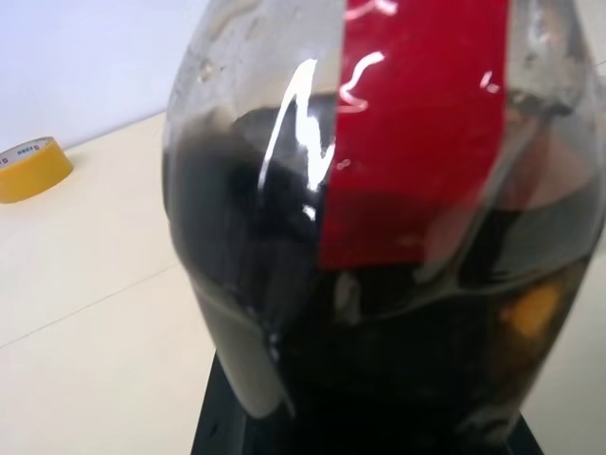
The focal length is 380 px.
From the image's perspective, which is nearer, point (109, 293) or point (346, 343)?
point (346, 343)

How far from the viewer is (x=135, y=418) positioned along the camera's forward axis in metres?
0.153

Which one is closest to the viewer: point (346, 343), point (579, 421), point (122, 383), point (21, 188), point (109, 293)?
point (346, 343)

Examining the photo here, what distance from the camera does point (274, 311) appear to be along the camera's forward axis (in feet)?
0.305

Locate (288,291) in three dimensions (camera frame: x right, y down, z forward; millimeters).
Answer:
(-4, 15, 96)

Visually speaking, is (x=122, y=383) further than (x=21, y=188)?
No

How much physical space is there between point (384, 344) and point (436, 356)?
0.012m

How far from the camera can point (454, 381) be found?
80mm

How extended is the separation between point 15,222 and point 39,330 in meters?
0.195

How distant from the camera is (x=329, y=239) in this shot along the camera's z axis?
105 millimetres

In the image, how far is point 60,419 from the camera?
6.38 inches

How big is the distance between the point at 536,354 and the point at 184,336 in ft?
0.491

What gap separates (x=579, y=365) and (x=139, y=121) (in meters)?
0.539

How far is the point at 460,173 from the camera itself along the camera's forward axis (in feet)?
0.388

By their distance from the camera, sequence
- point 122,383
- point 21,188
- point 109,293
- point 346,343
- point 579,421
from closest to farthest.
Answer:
point 346,343
point 579,421
point 122,383
point 109,293
point 21,188

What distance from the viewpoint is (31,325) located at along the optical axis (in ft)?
0.722

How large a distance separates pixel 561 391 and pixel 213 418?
0.121 meters

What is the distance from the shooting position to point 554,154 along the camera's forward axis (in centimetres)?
12.9

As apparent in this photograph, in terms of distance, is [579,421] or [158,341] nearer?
[579,421]

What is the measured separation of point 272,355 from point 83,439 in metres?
0.118

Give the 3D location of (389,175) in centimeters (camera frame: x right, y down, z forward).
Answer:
(2.7, -1.7, 11.5)

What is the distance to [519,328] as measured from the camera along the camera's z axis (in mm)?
90

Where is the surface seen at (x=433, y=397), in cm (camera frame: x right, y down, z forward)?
(2.7, 3.5, 7.7)
